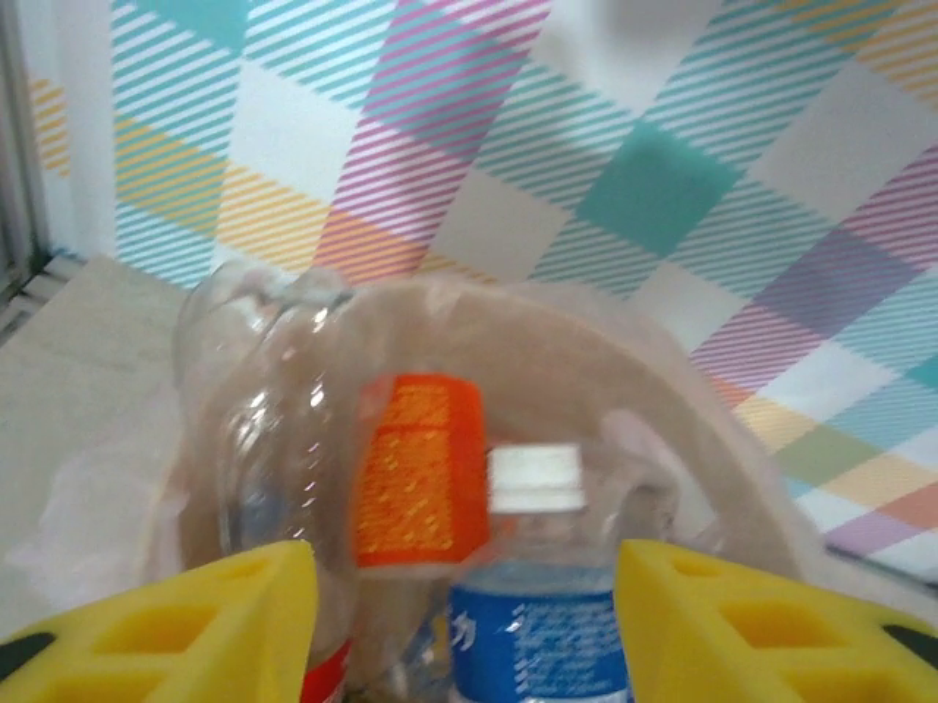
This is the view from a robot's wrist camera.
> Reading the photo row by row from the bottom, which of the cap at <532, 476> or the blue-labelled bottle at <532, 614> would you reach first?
The blue-labelled bottle.
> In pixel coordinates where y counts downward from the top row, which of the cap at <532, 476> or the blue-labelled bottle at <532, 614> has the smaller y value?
The cap.
